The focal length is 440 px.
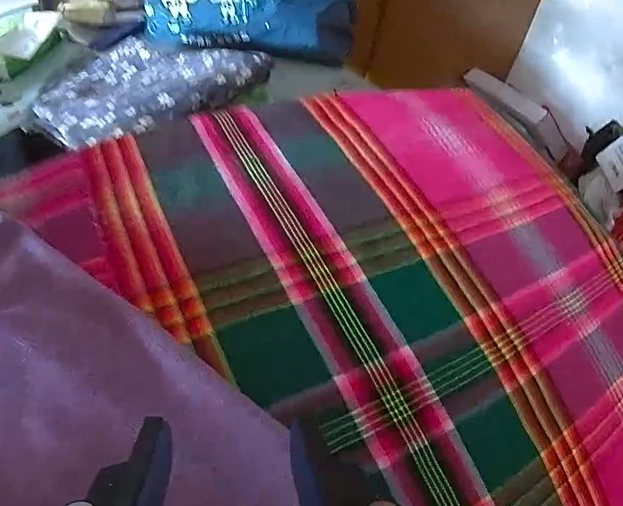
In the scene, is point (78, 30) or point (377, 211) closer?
point (377, 211)

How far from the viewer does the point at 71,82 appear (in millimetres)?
444

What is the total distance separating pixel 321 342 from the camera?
0.611 ft

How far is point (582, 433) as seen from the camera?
18.5 cm

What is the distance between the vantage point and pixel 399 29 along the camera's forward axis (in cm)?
87.8

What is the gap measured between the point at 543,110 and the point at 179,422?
1.121m

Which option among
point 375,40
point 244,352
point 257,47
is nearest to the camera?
point 244,352

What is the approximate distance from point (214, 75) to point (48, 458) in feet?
1.080

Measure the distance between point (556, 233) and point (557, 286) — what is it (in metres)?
0.047

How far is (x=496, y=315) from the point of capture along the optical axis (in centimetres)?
21.5

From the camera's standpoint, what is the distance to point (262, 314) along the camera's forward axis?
0.619 ft

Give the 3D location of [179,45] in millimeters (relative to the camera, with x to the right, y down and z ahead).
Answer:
(-174, -306, 557)

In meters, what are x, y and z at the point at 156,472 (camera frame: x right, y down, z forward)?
(-0.034, 0.050, 0.085)

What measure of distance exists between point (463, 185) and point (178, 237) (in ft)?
0.592

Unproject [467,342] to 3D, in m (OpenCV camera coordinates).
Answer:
(0.078, 0.041, 0.202)

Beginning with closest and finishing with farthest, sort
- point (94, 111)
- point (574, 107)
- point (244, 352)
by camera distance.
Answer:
point (244, 352)
point (94, 111)
point (574, 107)

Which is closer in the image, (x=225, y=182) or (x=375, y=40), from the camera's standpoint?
(x=225, y=182)

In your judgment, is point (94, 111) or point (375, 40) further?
point (375, 40)

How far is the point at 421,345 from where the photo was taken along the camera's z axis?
0.641ft

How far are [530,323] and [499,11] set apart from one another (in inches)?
42.67

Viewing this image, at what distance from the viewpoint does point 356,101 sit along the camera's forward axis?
305 mm

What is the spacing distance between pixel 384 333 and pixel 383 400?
0.104ft

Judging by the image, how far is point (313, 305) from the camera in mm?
196
